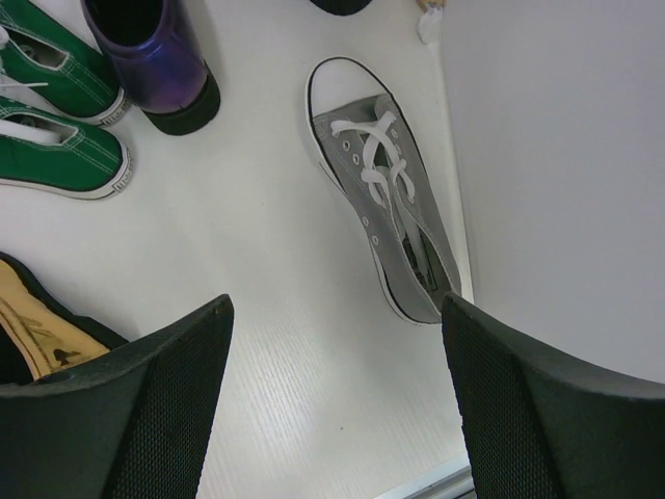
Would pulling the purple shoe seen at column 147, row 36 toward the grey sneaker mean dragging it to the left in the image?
No.
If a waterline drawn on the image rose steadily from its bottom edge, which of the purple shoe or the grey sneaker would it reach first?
The grey sneaker.
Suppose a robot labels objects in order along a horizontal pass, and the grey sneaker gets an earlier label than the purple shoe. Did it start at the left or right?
Right.
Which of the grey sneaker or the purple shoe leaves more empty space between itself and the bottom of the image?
The purple shoe.
